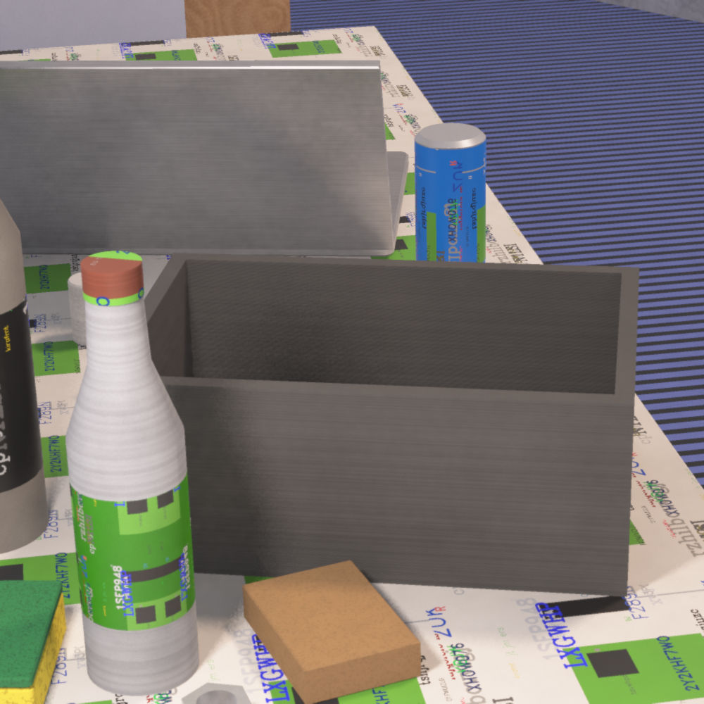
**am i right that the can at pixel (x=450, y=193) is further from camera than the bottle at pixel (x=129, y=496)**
Yes.

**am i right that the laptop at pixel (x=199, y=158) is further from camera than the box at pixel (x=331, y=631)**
Yes.

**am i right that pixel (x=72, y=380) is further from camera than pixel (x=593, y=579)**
Yes.

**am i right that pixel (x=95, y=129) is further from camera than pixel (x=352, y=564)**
Yes.

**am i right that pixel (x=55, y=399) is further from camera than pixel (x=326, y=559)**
Yes.

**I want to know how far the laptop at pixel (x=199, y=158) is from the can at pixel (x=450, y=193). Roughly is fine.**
0.2 meters.

